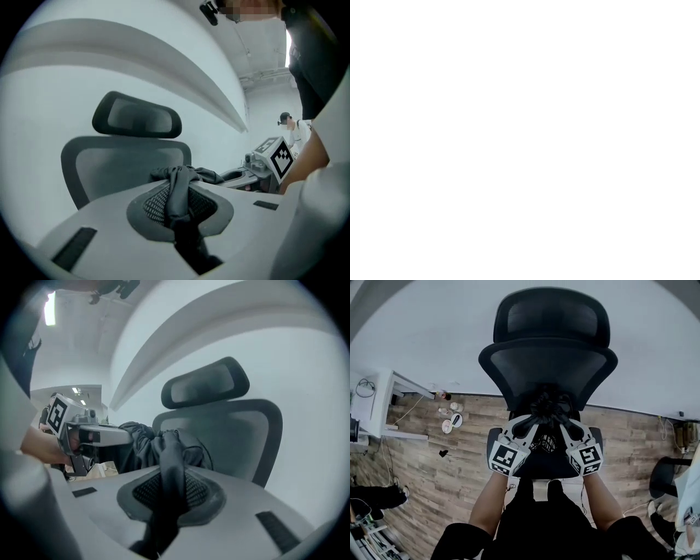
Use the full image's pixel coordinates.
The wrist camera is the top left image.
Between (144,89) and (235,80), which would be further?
(235,80)

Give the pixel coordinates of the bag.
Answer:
(178, 188)

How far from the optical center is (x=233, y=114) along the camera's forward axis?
3.511 feet

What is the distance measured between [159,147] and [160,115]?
5.67 inches

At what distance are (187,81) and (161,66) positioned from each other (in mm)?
225

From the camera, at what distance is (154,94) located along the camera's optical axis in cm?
38.9

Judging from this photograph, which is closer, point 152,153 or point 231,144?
point 152,153

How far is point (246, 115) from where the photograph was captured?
186.1 centimetres

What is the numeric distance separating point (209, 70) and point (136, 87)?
0.540 metres

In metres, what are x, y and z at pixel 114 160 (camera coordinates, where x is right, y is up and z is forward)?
(-0.190, -0.064, 0.217)

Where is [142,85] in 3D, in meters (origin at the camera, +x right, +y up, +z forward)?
(-0.162, 0.266, 0.345)

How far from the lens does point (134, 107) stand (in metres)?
0.284

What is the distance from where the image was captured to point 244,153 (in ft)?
6.918

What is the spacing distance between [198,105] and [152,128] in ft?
1.561

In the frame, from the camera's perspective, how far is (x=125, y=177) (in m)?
0.228

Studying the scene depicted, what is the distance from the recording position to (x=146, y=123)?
316mm

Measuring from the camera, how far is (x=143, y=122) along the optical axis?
0.307 metres

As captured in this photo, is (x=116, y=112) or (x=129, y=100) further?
(x=129, y=100)
